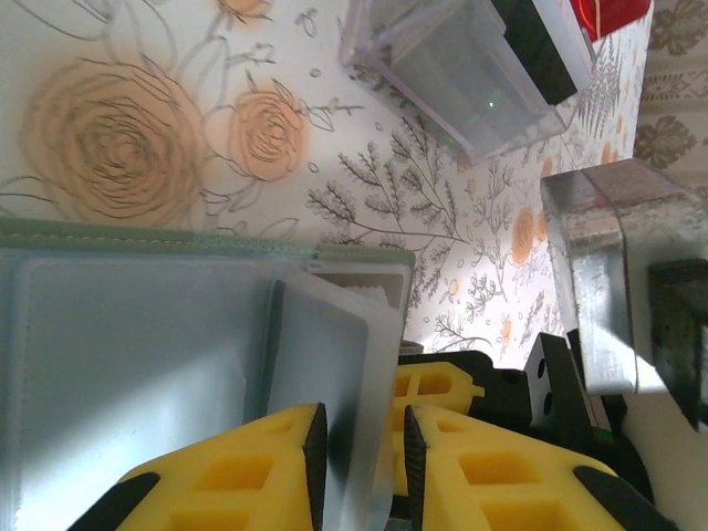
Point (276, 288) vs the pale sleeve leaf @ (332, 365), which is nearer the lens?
Comparing point (276, 288) with the pale sleeve leaf @ (332, 365), the nearer to the camera is the pale sleeve leaf @ (332, 365).
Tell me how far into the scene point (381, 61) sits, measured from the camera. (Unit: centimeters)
The camera is separated from point (381, 61) by 15.4 cm.
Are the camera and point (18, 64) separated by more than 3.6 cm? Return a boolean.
true
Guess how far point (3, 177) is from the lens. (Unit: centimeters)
Looking through the camera, point (3, 177) is about 8.4 cm away.
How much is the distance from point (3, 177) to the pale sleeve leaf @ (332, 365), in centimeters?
The real-world distance between point (3, 177) and the pale sleeve leaf @ (332, 365) is approximately 7.8 cm.
